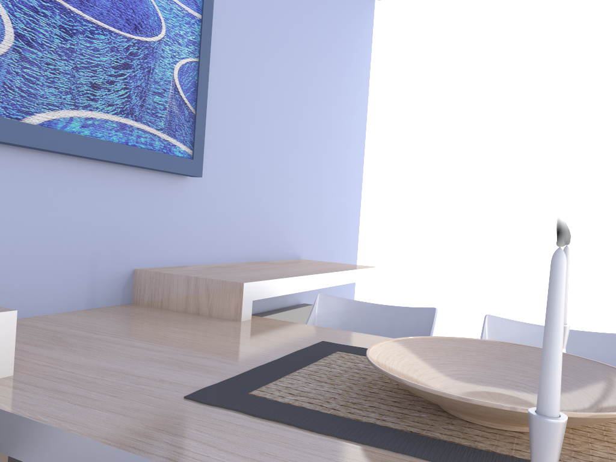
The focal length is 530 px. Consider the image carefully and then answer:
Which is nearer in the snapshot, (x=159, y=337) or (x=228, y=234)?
(x=159, y=337)

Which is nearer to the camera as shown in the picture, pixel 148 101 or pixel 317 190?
pixel 148 101

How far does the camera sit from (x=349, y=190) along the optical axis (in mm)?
3625

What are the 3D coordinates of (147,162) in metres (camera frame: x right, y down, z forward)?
(-0.54, -0.23, 1.81)

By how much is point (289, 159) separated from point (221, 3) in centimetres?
88

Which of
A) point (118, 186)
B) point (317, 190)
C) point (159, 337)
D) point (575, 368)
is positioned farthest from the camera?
point (317, 190)

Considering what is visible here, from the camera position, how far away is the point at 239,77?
238 centimetres

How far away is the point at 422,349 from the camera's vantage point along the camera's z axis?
1164mm

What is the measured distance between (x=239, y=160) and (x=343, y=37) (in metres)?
1.41

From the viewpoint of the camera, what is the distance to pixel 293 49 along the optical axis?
2.81 meters

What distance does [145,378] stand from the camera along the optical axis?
40.6 inches

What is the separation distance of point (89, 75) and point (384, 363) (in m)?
1.20

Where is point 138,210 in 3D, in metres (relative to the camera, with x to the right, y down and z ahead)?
(-0.60, -0.07, 1.88)

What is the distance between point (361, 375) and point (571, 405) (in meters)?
0.41

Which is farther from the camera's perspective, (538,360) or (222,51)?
(222,51)

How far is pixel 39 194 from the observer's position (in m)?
1.53

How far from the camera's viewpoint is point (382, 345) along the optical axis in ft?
3.63

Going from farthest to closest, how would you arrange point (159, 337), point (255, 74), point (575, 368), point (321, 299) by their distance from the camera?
point (255, 74), point (321, 299), point (159, 337), point (575, 368)

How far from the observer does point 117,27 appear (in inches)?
65.2

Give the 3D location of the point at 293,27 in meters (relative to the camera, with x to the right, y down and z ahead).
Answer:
(-0.07, -1.06, 2.79)

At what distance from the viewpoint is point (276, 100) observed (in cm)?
268

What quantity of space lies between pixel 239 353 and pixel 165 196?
92 cm

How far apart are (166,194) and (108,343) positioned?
834 millimetres
